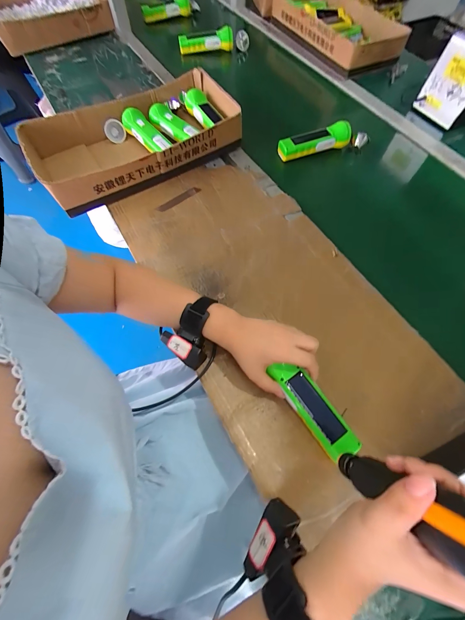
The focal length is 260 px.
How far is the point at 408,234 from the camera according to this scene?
2.497 ft

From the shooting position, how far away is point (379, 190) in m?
0.714

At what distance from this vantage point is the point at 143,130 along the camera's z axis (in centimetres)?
55.6

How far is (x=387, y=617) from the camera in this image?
0.915 ft

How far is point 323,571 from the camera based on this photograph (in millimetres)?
204

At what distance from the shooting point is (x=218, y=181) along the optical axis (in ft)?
1.816

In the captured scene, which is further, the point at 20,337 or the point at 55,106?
the point at 55,106

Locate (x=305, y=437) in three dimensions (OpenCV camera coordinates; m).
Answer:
(0.101, 0.174, 0.351)

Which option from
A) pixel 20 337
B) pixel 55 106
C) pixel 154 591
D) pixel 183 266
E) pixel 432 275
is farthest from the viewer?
pixel 432 275

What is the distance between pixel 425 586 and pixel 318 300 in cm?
35.8

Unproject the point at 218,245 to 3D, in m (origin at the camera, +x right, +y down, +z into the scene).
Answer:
(-0.027, -0.122, 0.487)

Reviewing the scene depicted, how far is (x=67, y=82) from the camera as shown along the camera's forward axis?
0.707 m

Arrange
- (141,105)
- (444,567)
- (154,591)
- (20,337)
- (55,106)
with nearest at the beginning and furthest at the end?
(444,567) → (20,337) → (154,591) → (141,105) → (55,106)

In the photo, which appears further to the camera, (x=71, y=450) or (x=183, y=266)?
(x=183, y=266)

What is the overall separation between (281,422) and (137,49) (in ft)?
3.623

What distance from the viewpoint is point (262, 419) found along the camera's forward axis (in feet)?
1.187

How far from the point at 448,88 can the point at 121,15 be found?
92.9cm

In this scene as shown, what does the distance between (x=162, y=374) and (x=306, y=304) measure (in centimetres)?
29.5

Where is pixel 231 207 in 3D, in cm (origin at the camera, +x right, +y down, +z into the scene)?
(-0.3, -21.3, 53.0)

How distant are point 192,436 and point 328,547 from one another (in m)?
0.268

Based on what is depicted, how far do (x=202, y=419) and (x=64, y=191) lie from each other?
47.7 centimetres

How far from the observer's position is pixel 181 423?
1.422 ft

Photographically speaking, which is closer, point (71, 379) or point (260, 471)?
point (71, 379)
